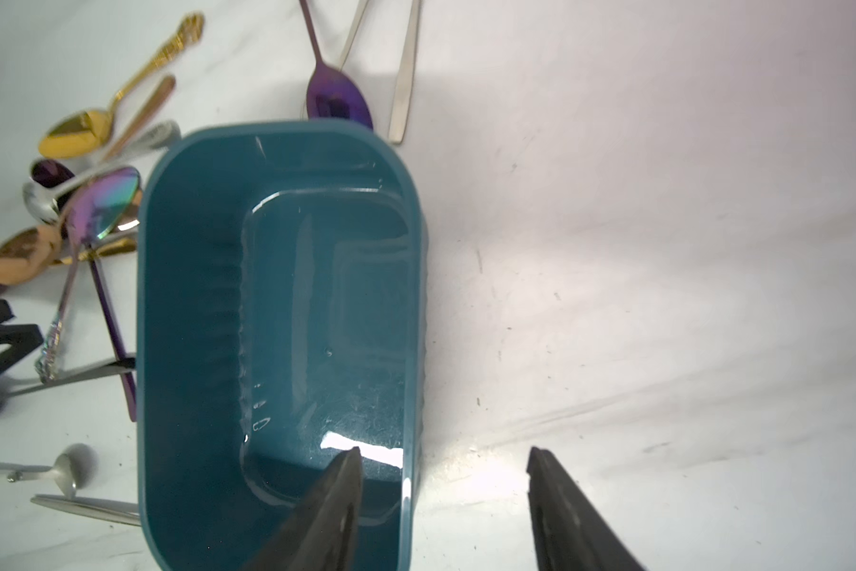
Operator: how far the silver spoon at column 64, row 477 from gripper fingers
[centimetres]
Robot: My estimate: 39.2 cm.
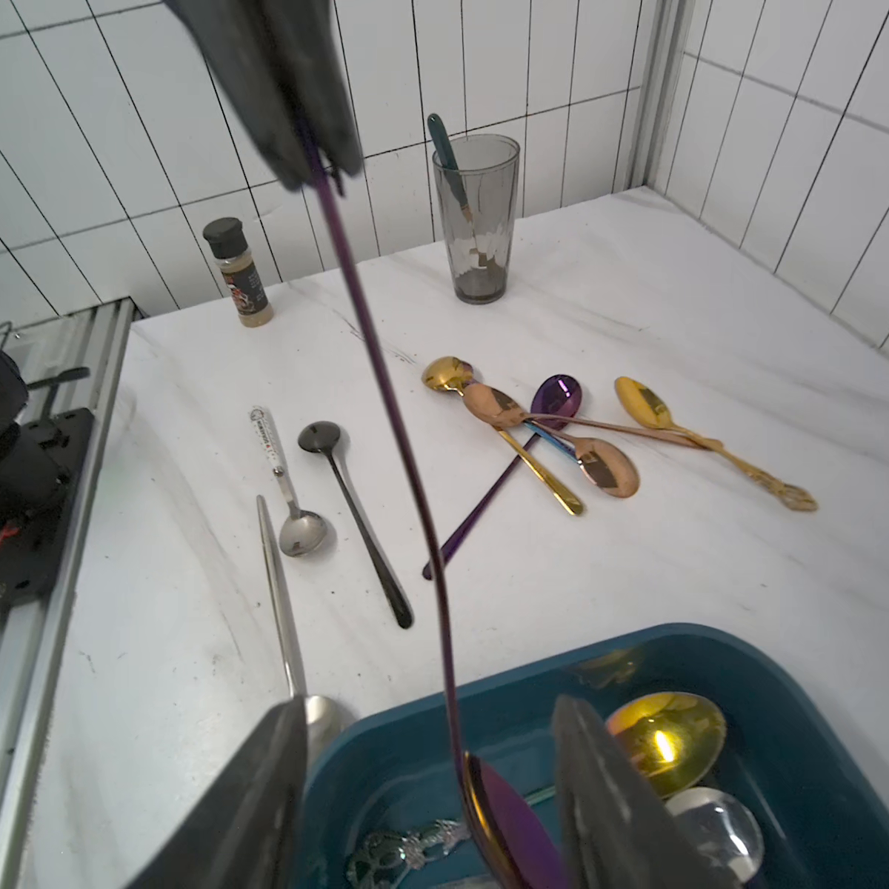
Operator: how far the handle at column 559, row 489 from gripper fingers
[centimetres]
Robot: My estimate: 31.0 cm.
